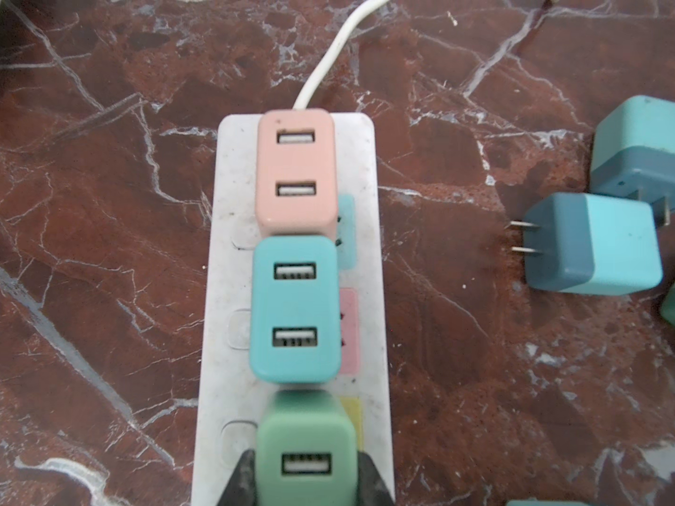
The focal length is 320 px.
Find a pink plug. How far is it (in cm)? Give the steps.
Position in the image: (296, 171)
Edges: (296, 234), (298, 110)
Apparent span = √((298 - 296)² + (234 - 110)²) = 124 px
True span ≈ 4.1 cm
Depth = focal length · true span / apparent span = 320 · 4.1 / 124 = 10.6 cm
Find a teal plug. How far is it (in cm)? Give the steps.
Position in the image: (295, 309)
Edges: (252, 309), (339, 309)
Apparent span = 339 - 252 = 87 px
True span ≈ 2.5 cm
Depth = focal length · true span / apparent span = 320 · 2.5 / 87 = 9.2 cm
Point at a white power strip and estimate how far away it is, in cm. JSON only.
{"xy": [366, 273], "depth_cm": 14.0}
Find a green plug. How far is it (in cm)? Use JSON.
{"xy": [304, 441], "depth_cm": 7.8}
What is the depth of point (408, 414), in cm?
15.5
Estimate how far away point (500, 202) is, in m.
0.179
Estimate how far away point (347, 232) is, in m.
0.145
